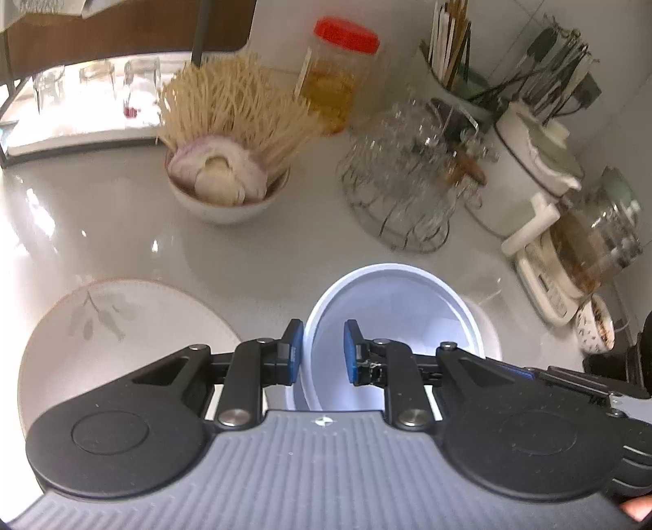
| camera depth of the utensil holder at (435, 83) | 15.1 inches. |
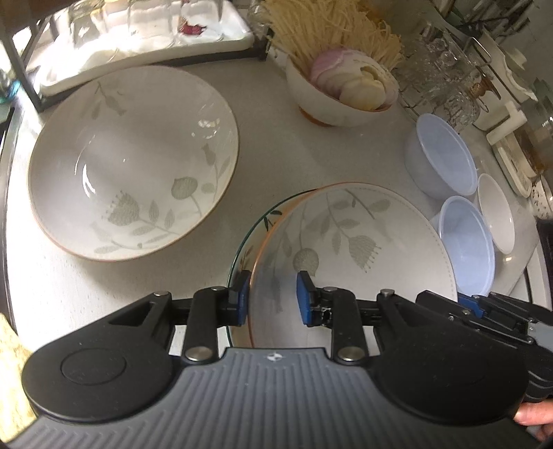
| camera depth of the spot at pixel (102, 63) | 8.1 inches. |
